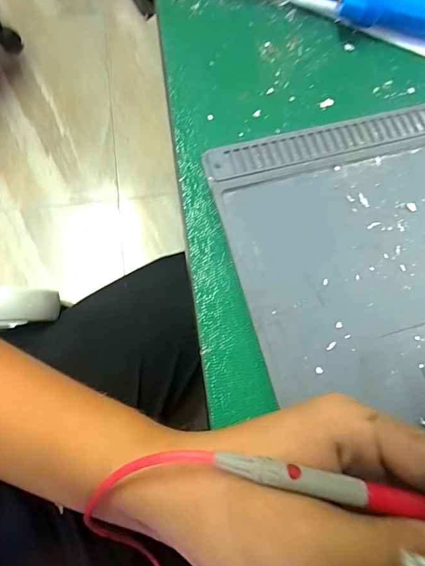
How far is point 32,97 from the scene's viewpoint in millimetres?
1087

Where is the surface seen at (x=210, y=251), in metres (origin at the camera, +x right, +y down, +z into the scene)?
(-0.001, -0.020, 0.246)

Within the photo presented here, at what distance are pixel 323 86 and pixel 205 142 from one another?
0.095 m

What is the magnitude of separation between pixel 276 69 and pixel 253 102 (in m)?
0.033

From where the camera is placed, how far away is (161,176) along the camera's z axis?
1.055m

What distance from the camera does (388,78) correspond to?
0.938ft

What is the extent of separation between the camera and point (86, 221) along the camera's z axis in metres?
1.045

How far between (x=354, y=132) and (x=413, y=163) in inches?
1.70

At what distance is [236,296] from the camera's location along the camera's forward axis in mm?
242

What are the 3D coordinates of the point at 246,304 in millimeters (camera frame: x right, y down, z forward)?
(20, 11, 239)

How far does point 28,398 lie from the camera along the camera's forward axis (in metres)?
0.224

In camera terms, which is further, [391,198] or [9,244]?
[9,244]

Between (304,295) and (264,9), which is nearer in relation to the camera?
(304,295)

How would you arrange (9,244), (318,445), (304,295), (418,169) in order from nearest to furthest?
(318,445), (304,295), (418,169), (9,244)

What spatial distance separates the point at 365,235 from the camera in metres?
0.257

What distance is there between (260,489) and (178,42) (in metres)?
0.272

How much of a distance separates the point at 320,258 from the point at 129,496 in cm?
16.2

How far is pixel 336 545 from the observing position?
0.463 ft

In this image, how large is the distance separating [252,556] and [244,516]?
11mm

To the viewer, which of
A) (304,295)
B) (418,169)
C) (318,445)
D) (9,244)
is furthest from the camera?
(9,244)

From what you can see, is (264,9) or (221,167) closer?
(221,167)

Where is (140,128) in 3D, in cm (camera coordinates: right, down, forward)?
(-21.1, -45.5, 115.2)

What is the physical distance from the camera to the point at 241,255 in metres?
0.245
